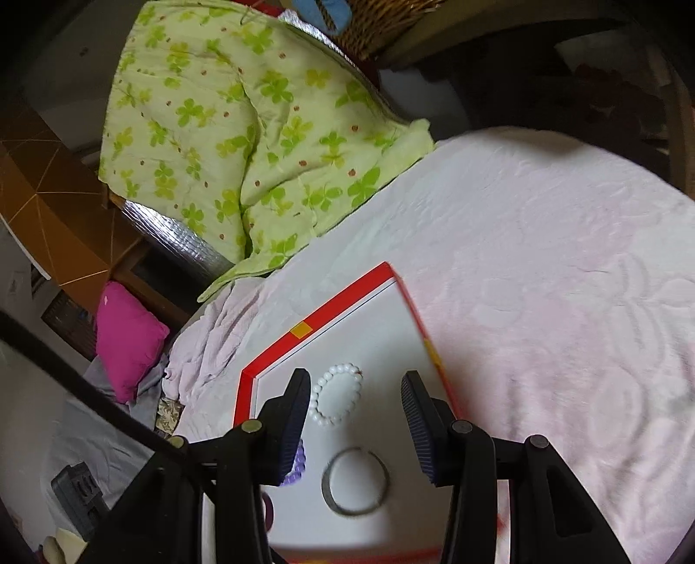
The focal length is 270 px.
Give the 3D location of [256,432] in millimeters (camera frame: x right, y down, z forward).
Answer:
(-30, 40, 74)

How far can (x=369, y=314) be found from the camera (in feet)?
0.955

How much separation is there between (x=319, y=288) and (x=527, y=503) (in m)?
0.400

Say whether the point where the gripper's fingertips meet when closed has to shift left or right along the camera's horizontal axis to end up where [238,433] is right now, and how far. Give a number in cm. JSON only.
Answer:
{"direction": "left", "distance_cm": 3.7}

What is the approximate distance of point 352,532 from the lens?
15.5 cm

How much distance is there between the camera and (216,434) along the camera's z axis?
38.2cm

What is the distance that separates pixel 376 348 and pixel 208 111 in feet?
2.731

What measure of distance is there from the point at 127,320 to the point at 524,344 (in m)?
1.042

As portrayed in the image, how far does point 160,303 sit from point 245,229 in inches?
17.85

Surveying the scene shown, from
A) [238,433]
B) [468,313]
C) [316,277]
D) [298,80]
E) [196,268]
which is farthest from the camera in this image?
[196,268]

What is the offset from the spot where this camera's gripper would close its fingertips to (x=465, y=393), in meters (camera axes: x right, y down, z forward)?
(0.085, 0.030, 0.053)

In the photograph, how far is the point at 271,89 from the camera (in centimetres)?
56.7

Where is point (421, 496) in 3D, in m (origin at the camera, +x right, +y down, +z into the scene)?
(0.048, 0.132, 0.147)

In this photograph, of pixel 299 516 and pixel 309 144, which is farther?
pixel 309 144

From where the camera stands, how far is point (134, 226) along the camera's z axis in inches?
31.91

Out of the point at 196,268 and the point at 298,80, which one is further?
the point at 196,268

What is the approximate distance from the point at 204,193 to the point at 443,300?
0.820m

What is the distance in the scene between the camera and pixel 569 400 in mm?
124

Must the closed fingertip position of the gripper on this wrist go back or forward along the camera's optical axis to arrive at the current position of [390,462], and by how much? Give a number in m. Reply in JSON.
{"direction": "forward", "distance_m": 0.048}

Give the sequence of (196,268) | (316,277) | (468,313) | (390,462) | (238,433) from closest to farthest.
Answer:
(238,433) < (390,462) < (468,313) < (316,277) < (196,268)

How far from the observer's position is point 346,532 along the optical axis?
157 mm

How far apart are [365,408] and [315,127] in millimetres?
721

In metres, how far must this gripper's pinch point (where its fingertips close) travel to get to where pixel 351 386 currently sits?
0.123

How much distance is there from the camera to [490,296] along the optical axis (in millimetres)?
213

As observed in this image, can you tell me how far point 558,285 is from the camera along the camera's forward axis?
170mm

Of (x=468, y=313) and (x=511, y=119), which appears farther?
(x=511, y=119)

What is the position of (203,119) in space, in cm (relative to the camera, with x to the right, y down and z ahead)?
(-45.0, -56.4, 56.3)
